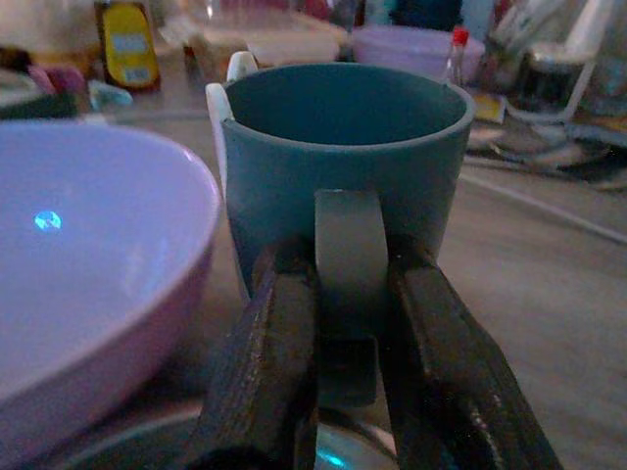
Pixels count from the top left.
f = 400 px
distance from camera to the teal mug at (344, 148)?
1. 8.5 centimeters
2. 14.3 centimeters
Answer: 1.
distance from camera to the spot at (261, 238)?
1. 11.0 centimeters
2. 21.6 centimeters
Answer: 1.
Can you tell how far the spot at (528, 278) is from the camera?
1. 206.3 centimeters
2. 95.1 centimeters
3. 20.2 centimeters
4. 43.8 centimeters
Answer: 3.
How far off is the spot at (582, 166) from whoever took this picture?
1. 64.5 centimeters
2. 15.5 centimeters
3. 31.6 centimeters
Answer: 3.
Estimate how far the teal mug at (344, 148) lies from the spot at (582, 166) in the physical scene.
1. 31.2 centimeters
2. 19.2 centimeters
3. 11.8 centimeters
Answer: 1.
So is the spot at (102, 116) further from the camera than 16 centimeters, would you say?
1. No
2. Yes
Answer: 2.
